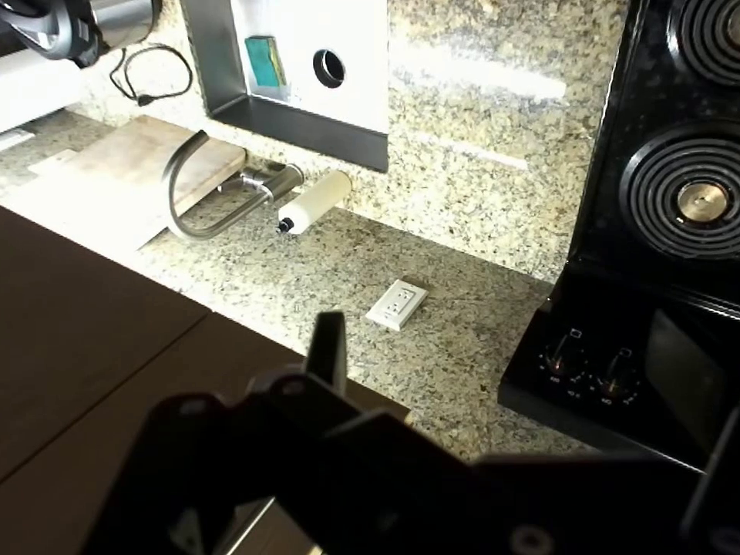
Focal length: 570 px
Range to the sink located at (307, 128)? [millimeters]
1255 millimeters.
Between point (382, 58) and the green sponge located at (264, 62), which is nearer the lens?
Point (382, 58).
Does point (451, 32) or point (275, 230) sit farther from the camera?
Point (275, 230).
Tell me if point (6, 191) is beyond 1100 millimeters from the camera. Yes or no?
Yes.
